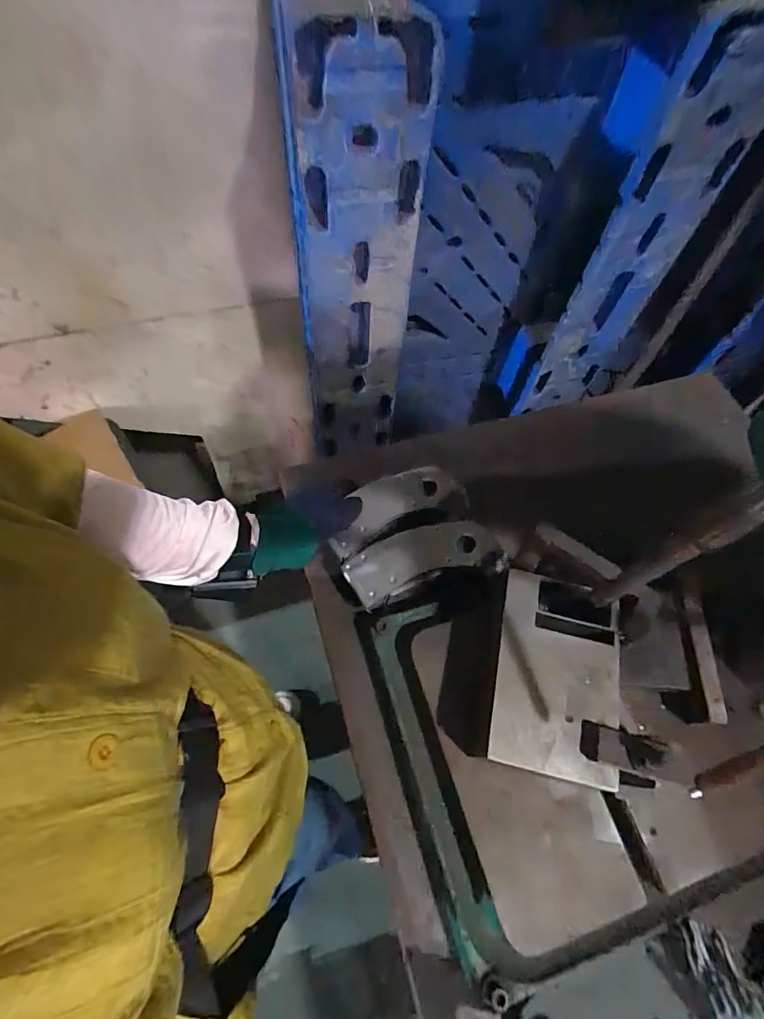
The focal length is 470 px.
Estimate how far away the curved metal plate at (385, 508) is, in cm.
59.0
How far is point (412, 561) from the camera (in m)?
0.562
